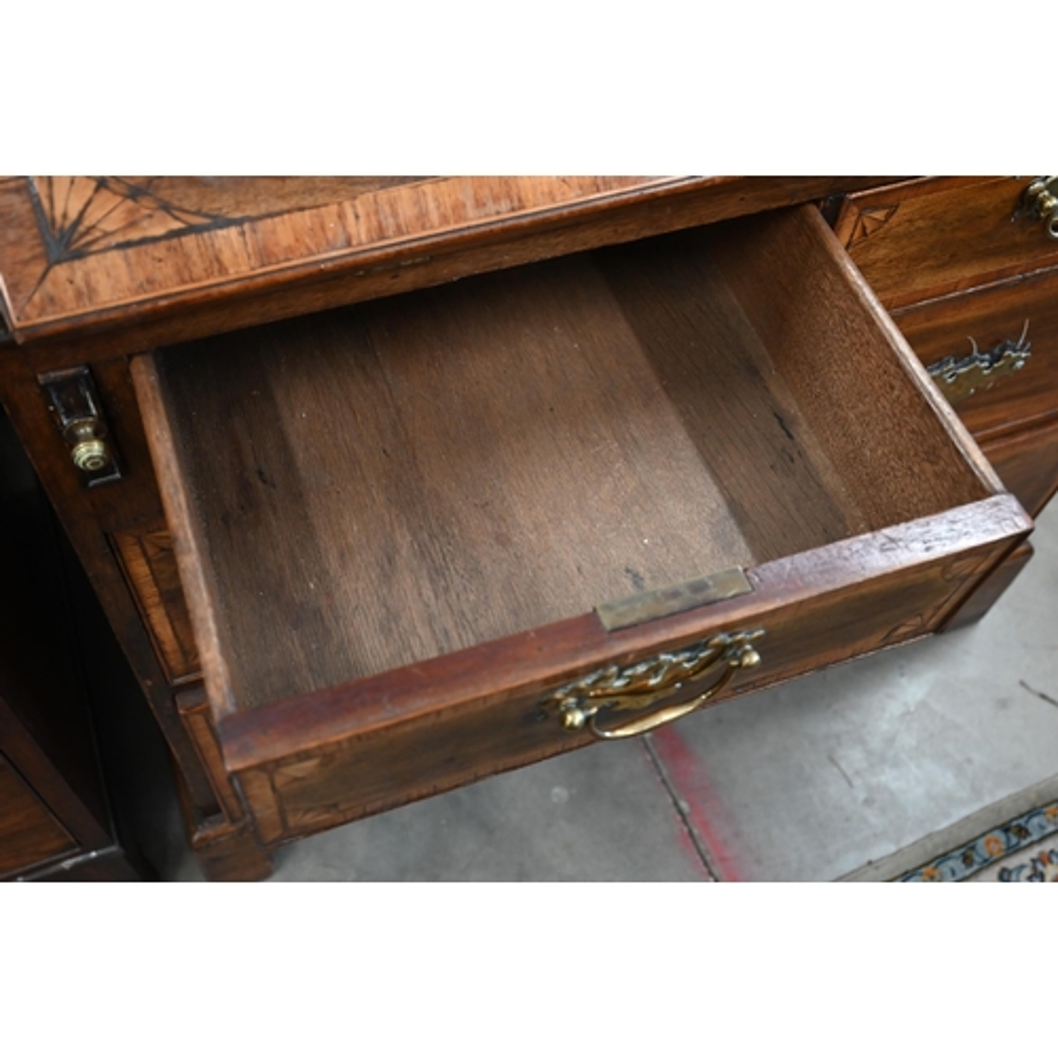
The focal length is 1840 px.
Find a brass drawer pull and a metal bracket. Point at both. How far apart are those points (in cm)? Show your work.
Brass drawer pull: at (652, 686), depth ≈ 86.1 cm
Metal bracket: at (673, 599), depth ≈ 82.5 cm
Difference in the image plane ≈ 4.3 cm
Depth difference = 86.1 − 82.5 = 3.6 cm
Straight-line distance = √(difference in the image plane² + depth difference²) = √(4.3² + 3.6²) = 5.6 cm
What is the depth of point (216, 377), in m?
0.985
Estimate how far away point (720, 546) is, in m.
0.967
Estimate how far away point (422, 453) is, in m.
0.978
